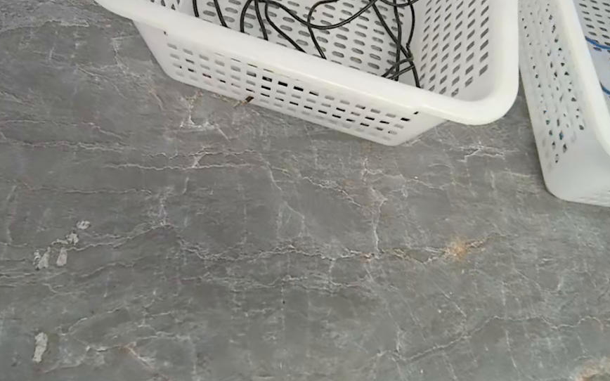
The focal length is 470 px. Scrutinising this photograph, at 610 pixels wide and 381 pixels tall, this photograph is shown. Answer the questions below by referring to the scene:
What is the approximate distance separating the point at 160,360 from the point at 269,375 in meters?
0.06

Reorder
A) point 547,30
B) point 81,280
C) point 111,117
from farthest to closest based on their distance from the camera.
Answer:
point 547,30 > point 111,117 > point 81,280

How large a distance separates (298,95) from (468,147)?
0.16 meters

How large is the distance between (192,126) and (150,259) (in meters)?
0.10

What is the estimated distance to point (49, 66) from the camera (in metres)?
0.34

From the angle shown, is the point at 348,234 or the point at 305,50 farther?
the point at 305,50

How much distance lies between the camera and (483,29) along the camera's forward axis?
31.8 centimetres

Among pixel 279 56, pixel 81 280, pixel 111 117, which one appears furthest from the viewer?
pixel 111 117

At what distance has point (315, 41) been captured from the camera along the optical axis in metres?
0.37

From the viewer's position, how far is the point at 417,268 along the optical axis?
0.34 meters

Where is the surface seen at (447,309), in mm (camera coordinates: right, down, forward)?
(98, 75, 330)

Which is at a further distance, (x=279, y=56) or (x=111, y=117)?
(x=111, y=117)

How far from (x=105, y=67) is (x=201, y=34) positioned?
138mm

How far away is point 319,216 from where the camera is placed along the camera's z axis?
13.31 inches

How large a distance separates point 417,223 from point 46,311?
0.25 m

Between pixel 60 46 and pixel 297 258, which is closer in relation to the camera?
pixel 297 258

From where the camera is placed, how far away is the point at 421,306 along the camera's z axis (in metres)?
0.33

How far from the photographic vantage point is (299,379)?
29.4 centimetres

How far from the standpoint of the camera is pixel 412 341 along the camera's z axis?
1.040 feet

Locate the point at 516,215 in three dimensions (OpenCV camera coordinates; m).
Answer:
(0.166, 0.017, 0.371)

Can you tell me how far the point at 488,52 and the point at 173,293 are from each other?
0.806 ft

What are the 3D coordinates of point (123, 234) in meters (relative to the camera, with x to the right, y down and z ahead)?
(-0.115, 0.025, 0.307)

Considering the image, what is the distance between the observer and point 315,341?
0.30 metres
